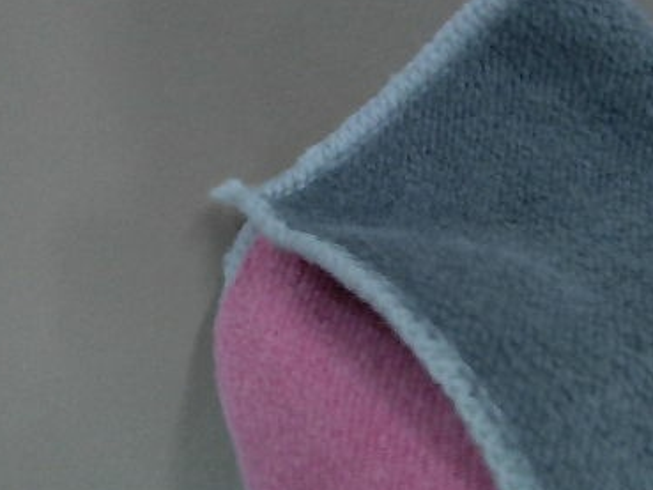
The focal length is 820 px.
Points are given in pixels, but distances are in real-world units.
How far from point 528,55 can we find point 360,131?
0.038 m

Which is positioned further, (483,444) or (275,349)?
(275,349)

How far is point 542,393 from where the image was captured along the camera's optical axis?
13.2 cm

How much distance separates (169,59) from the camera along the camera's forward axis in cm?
17.6

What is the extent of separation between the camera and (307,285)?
0.519ft

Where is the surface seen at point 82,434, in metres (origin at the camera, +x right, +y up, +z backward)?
(-0.057, -0.044, -0.193)

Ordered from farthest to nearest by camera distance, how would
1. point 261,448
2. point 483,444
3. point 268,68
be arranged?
1. point 268,68
2. point 261,448
3. point 483,444

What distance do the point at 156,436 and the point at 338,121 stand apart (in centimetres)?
8.4

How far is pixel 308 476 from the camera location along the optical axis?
142 mm

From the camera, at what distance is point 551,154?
16.6cm

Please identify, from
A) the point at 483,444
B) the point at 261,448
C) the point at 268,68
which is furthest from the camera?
the point at 268,68

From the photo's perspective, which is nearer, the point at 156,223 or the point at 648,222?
the point at 648,222

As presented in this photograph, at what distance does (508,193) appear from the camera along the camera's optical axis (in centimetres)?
16.4

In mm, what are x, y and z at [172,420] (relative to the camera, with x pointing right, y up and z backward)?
(-35, -41, -191)

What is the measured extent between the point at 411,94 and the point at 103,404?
0.325 feet

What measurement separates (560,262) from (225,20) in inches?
3.33

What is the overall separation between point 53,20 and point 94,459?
99 mm

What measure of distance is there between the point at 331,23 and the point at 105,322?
0.272 ft

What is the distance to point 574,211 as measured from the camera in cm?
16.0

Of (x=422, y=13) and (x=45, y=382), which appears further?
(x=45, y=382)

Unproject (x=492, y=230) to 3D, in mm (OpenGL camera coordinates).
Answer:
(33, 3, -162)

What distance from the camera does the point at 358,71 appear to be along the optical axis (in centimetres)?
17.2

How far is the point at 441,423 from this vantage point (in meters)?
0.135
